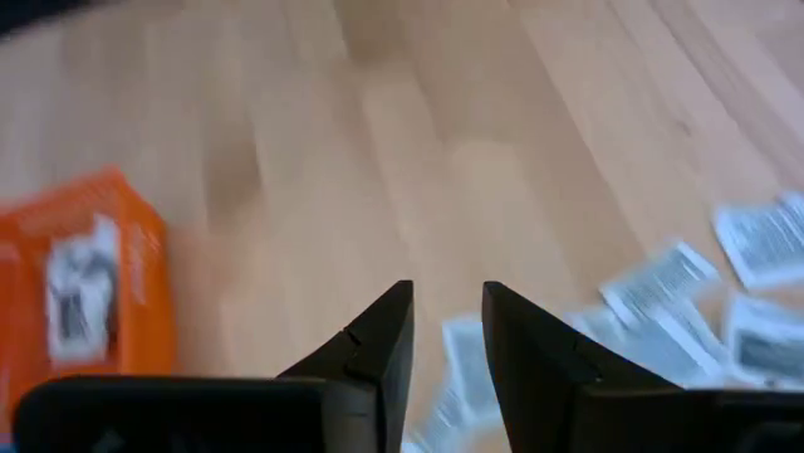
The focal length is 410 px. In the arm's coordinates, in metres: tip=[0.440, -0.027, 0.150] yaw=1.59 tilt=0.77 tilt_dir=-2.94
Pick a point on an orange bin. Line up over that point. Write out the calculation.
Orange bin: at (57, 218)
Spot straight below the gripper: (466, 359)
Gap right in the picture ≈ -0.279 m
Gap up in the picture ≈ 0.095 m
Picture right, in the arm's axes = (cos(yaw), sin(yaw)) = (cos(1.59), sin(1.59)) = (-0.019, 1.000)
Picture up, in the arm's axes = (-sin(yaw), cos(yaw)) = (-1.000, -0.019)
Move = gap right × picture right + gap up × picture up = -0.279 × (-0.019, 1.000) + 0.095 × (-1.000, -0.019) = (-0.090, -0.281) m
Goal = tip + move = (0.440, -0.027) + (-0.090, -0.281) = (0.350, -0.308) m
Distance to move = √((-0.090)² + (-0.281)²) = 0.295 m
Already lined up (within 0.02 m)? 0.295 ≥ 0.02, so no
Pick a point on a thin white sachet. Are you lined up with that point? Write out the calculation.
Thin white sachet: at (666, 282)
Spot straight below the gripper: (466, 359)
Gap right in the picture ≈ 0.120 m
Gap up in the picture ≈ 0.041 m
Picture right, in the arm's axes = (cos(yaw), sin(yaw)) = (cos(1.59), sin(1.59)) = (-0.019, 1.000)
Picture up, in the arm's axes = (-sin(yaw), cos(yaw)) = (-1.000, -0.019)
Move = gap right × picture right + gap up × picture up = 0.120 × (-0.019, 1.000) + 0.041 × (-1.000, -0.019) = (-0.043, 0.119) m
Goal = tip + move = (0.440, -0.027) + (-0.043, 0.119) = (0.397, 0.092) m
Distance to move = √((-0.043)² + 0.119²) = 0.127 m
Lined up (within 0.02 m)? 0.127 ≥ 0.02, so no
